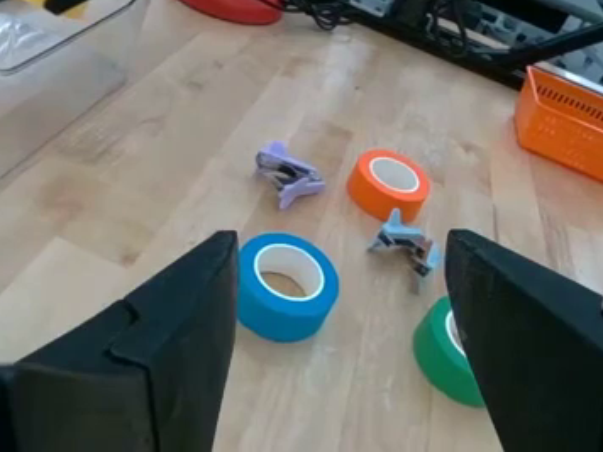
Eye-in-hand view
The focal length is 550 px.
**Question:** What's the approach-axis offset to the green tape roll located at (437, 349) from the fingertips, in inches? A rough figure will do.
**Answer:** Roughly 6 in

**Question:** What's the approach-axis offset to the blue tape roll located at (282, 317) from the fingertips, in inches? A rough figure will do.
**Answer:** Roughly 6 in

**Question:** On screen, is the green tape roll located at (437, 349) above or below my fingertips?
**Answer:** Below

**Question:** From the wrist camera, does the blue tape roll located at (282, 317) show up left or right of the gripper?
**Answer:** Left

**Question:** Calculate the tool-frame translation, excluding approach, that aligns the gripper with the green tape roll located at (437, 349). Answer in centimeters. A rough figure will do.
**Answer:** Right by 7 cm and down by 16 cm

